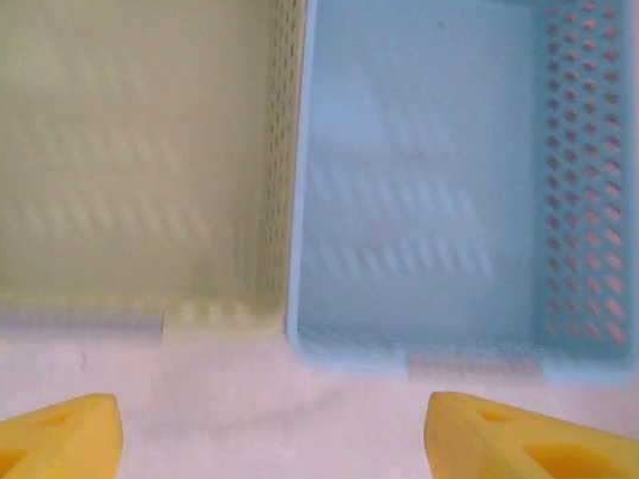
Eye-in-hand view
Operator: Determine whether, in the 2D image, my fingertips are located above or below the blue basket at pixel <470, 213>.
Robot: below
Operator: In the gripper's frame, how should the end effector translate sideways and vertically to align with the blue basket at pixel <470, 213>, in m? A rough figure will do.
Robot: 0.15 right; 0.06 down
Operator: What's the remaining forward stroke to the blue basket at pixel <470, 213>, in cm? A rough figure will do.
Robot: 25
